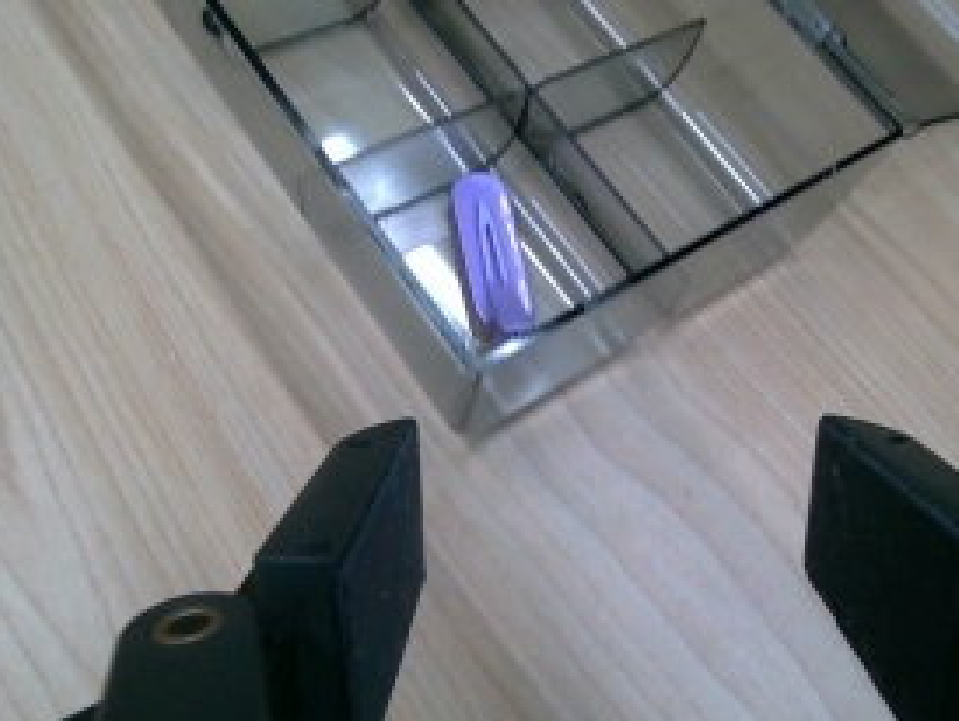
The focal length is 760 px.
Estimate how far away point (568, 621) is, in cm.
16.3
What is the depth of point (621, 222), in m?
0.201
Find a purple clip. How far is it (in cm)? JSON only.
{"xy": [484, 201], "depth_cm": 18.6}
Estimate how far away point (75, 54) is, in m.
0.188
